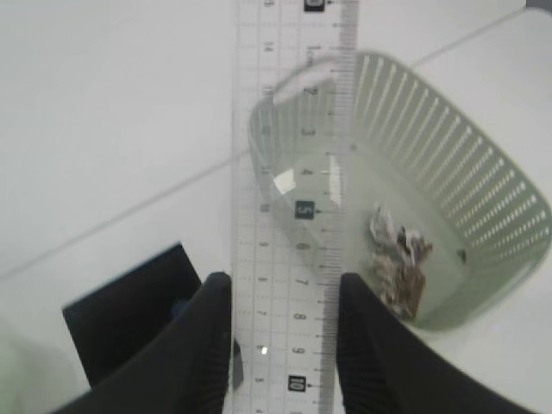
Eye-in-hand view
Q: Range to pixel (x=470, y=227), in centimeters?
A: 36.4
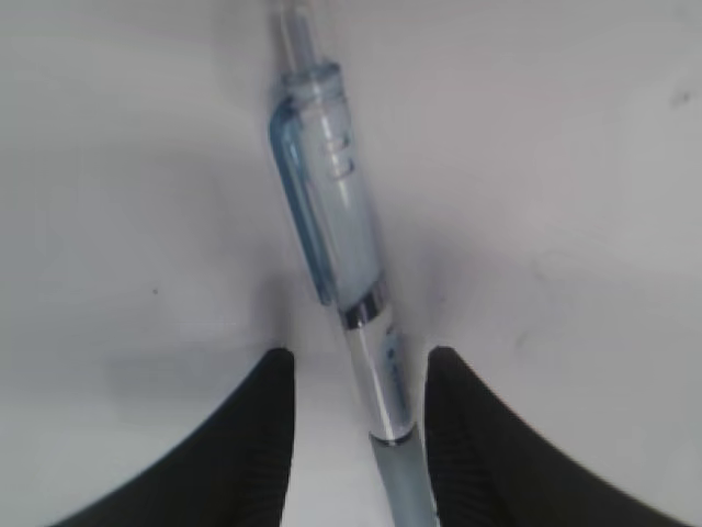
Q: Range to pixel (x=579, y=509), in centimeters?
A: 6.3
